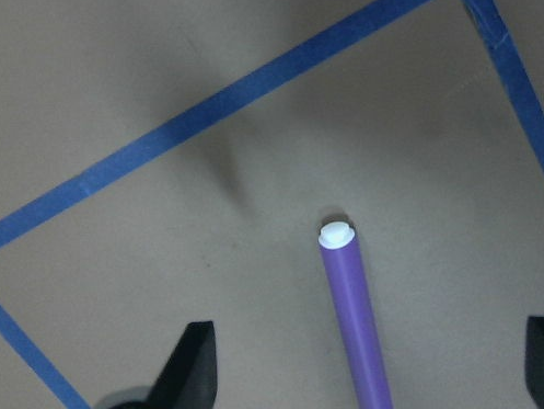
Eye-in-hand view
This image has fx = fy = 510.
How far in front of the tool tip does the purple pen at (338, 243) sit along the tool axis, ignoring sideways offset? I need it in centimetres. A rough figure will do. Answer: 5 centimetres
